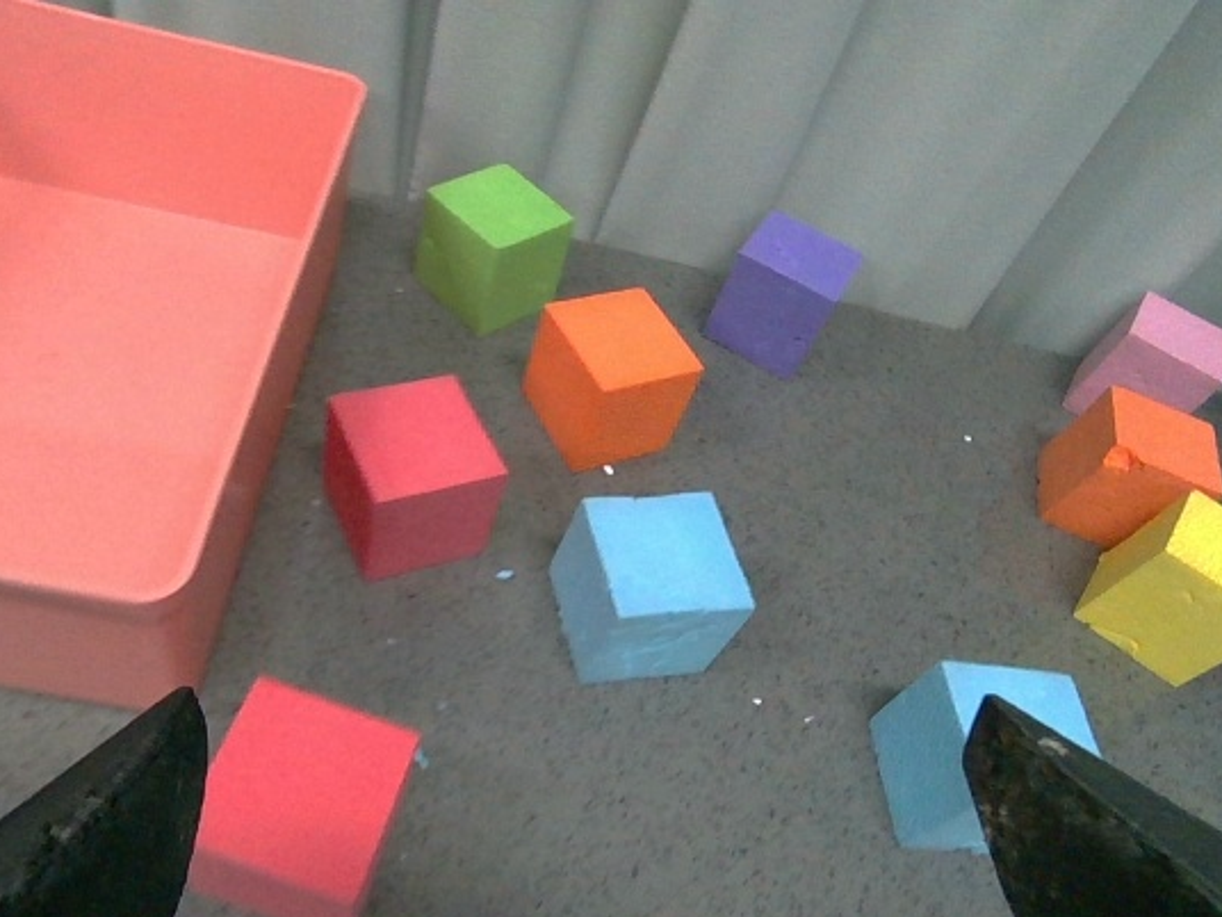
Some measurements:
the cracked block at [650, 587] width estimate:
8.4 cm
